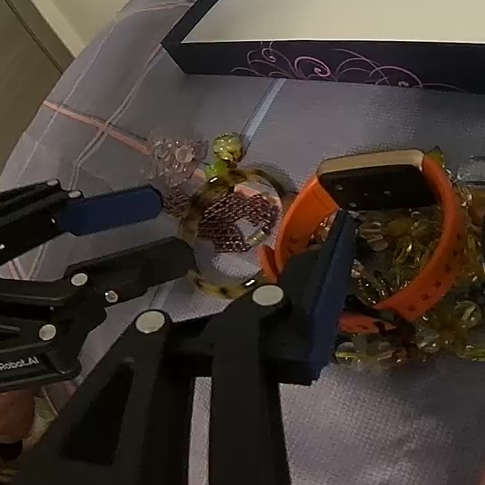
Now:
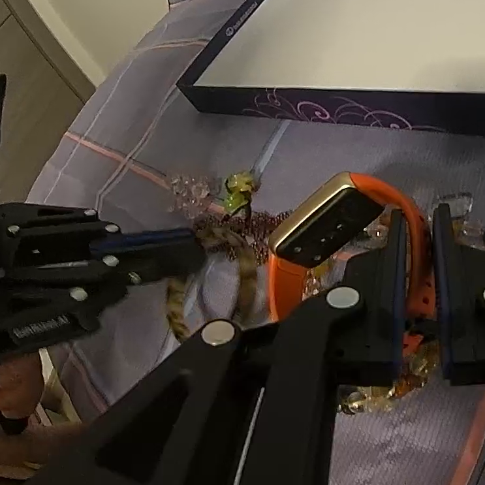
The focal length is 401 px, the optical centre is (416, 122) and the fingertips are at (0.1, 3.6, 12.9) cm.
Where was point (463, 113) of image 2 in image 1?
[481, 69]
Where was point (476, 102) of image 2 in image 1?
out of view
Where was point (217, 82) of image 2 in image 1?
[206, 38]
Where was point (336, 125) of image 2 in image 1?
[337, 84]
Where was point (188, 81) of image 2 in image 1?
[175, 39]
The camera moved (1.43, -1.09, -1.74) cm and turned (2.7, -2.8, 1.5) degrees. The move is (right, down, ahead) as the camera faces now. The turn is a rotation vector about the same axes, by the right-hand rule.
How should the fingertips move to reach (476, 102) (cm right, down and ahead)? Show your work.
In image 1: out of view, so can't triangulate
Depth by eye ~ 17.3 cm
Right of the camera = (x - centre x) * depth / focal length = (476 - 416) * 17.3 / 401 = 2.6 cm
Down from the camera = (y - centre y) * depth / focal length = (102 - 122) * 17.3 / 401 = -0.9 cm
From the fingertips = (right, down, depth) - fingertips = (2.6, -0.9, 17.3) - (0.1, 3.6, 12.9) = (2.5, -4.5, 4.4) cm
Between the fingers? no
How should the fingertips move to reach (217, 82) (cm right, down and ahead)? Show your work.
In image 1: (206, 38)
Lens distortion: too large to triangulate
Depth by eye ~ 29.8 cm
Right of the camera ~ -16.3 cm
Down from the camera ~ -3.3 cm
From the fingertips = (right, down, depth) - fingertips = (-16.3, -3.3, 29.8) - (0.1, 3.6, 12.9) = (-16.4, -6.9, 16.9) cm
Between the fingers? no
